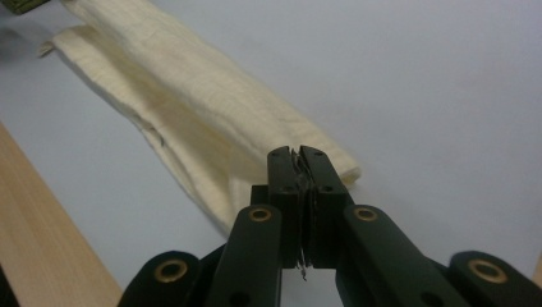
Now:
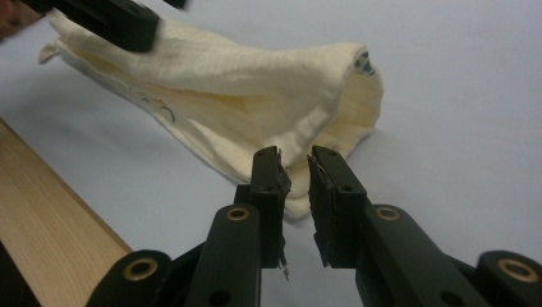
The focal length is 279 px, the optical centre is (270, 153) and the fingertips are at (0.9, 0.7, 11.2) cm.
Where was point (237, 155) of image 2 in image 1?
[214, 196]
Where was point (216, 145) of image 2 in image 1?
[197, 183]
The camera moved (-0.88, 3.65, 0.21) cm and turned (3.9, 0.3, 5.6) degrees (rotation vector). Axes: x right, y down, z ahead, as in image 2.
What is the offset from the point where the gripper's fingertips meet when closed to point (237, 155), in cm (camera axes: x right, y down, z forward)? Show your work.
Same point in image 1: (214, 196)
Lens distortion: small
Corrected for the turn = (214, 196) rotated by (-3.9, -0.3, -5.6) degrees = (217, 221)
Parallax in y = 221 - 155 = 66 px
Pixels from centre = 221 - 153 = 68 px
Depth = (focal length · move down - pixels from centre · move ahead) / parallax = (279 · 3.65 - 68 · 0.21) / 66 = (1018.35 - 14.28) / 66 = 1004.07 / 66 = 15.2 cm
Right of the camera = (x - centre x) · depth / focal length = (237 - 270) · 15.2 / 279 = -1.8 cm
Down from the camera = (y - centre y) · depth / focal length = (155 - 153) · 15.2 / 279 = 0.1 cm
Offset = (right, down, depth) - fingertips = (-1.8, 0.1, 15.2) - (0.9, 0.7, 11.2) = (-2.7, -0.6, 4.0) cm
Between the fingers? no
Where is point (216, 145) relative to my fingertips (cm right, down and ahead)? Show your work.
Same point in image 1: (197, 183)
Lens distortion: small
Corrected for the turn = (197, 183) rotated by (-3.9, -0.3, -5.6) degrees = (199, 210)
Parallax in y = 210 - 145 = 65 px
Pixels from centre = 210 - 153 = 57 px
Depth = (focal length · move down - pixels from centre · move ahead) / parallax = (279 · 3.65 - 57 · 0.21) / 65 = (1018.35 - 11.97) / 65 = 1006.38 / 65 = 15.5 cm
Right of the camera = (x - centre x) · depth / focal length = (216 - 270) · 15.5 / 279 = -3.0 cm
Down from the camera = (y - centre y) · depth / focal length = (145 - 153) · 15.5 / 279 = -0.4 cm
Offset = (right, down, depth) - fingertips = (-3.0, -0.4, 15.5) - (0.9, 0.7, 11.2) = (-3.9, -1.1, 4.3) cm
Between the fingers? no
